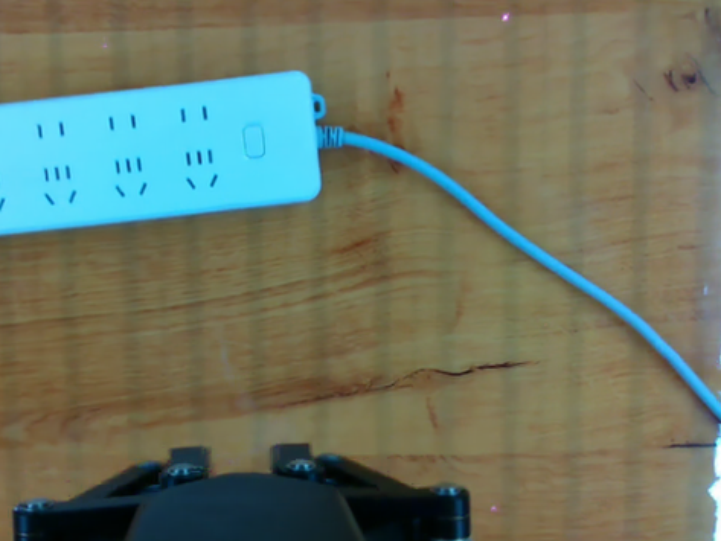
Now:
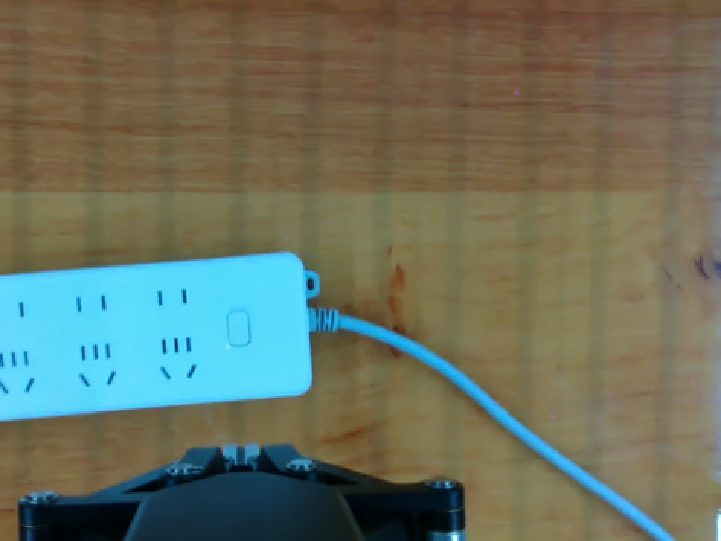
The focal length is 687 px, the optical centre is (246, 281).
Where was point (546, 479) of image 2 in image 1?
[533, 278]
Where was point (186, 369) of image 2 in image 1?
[209, 179]
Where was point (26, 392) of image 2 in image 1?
[70, 203]
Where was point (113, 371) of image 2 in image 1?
[144, 182]
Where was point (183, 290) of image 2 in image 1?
[204, 107]
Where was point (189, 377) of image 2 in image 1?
[212, 186]
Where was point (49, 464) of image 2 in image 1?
[90, 278]
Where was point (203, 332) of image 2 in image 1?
[222, 145]
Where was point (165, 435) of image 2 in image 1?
[191, 250]
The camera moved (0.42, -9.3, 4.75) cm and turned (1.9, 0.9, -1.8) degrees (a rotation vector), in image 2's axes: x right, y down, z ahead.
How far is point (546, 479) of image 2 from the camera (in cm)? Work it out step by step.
Same point in image 1: (533, 278)
Lens distortion: small
With the camera's turn undone = (533, 278) rotated by (-1.9, -0.9, 1.8) degrees = (520, 310)
Disparity in y = 310 - 479 = -169 px
Pixels from centre = 310 - 281 = 29 px
Depth = (focal length × move down - pixels from centre × move ahead) / disparity = (687 × (-9.3) - 29 × 4.75) / (-169) = (-6389.1 - 137.75) / (-169) = -6526.85 / (-169) = 38.6 cm
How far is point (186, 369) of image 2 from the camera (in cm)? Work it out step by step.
Same point in image 1: (209, 179)
Lens distortion: small
With the camera's turn undone = (209, 179) rotated by (-1.9, -0.9, 1.8) degrees = (201, 201)
Disparity in y = 201 - 369 = -168 px
Pixels from centre = 201 - 281 = -80 px
Depth = (focal length × move down - pixels from centre × move ahead) / disparity = (687 × (-9.3) - (-80) × 4.75) / (-168) = (-6389.1 - (-380)) / (-168) = -6009.1 / (-168) = 35.8 cm
